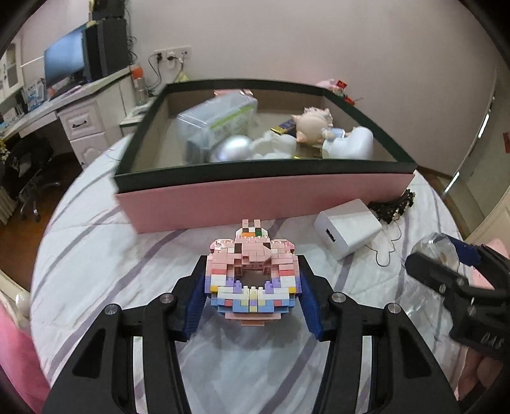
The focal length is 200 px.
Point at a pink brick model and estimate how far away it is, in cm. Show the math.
Position in the image: (252, 272)
Opposite edges: (205, 271), (299, 274)
Size in pixels = sqrt((299 - 205)^2 + (274 - 271)^2) = 94 px
Real size ≈ 4.9 cm
Depth = focal length * real size / size in pixels = 200 * 4.9 / 94 = 10.4 cm
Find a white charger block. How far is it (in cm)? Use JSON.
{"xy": [347, 226], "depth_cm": 14.1}
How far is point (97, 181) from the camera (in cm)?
17.5
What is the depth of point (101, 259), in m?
0.120
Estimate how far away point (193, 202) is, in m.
0.130
